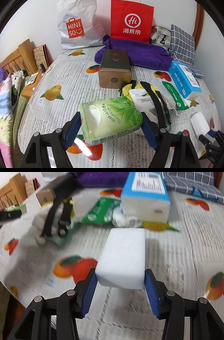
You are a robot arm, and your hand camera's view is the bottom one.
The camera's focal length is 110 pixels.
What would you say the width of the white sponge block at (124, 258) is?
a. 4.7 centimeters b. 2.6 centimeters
a
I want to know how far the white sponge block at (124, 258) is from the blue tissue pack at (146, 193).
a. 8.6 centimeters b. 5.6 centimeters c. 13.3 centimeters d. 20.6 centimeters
c
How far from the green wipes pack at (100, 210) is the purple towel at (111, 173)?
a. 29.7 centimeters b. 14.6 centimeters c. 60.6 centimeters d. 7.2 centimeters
a
